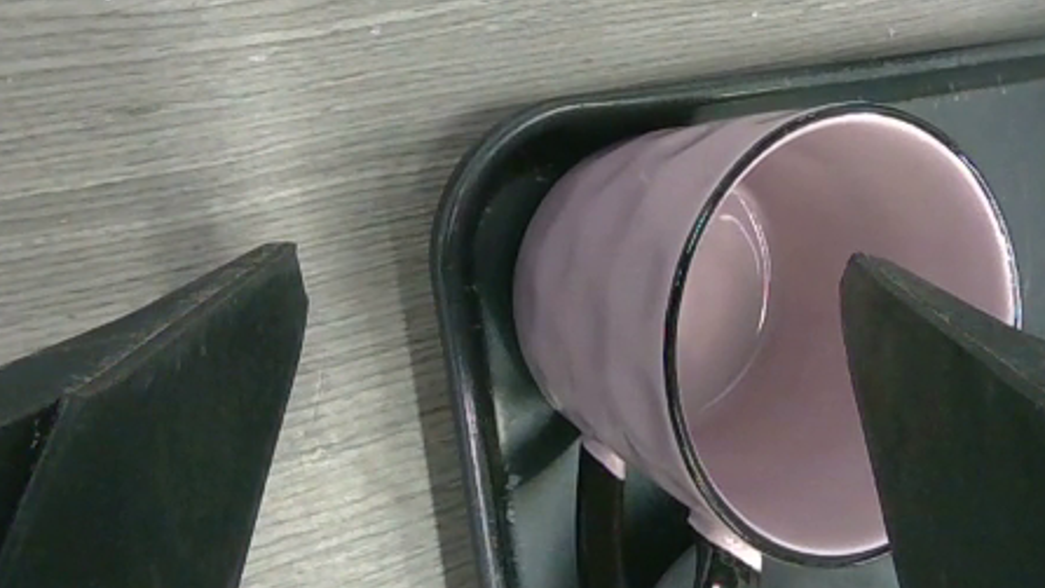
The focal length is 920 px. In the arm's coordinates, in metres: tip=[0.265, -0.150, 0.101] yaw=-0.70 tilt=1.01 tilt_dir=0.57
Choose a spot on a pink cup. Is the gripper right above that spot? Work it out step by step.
Pink cup: at (685, 258)
Spot straight below the gripper: (449, 254)
Gap right in the picture ≈ 0.023 m
Gap up in the picture ≈ 0.001 m
Picture right, in the arm's axes = (cos(yaw), sin(yaw)) = (cos(-0.70), sin(-0.70)) = (0.765, -0.644)
Picture up, in the arm's axes = (-sin(yaw), cos(yaw)) = (0.644, 0.765)
Move = gap right × picture right + gap up × picture up = 0.023 × (0.765, -0.644) + 0.001 × (0.644, 0.765) = (0.018, -0.014) m
New position = tip + move = (0.265, -0.150) + (0.018, -0.014) = (0.283, -0.164) m
Length of the move = √(0.018² + (-0.014)²) = 0.023 m
Lined up (within 0.02 m)? 0.023 ≥ 0.02, so no
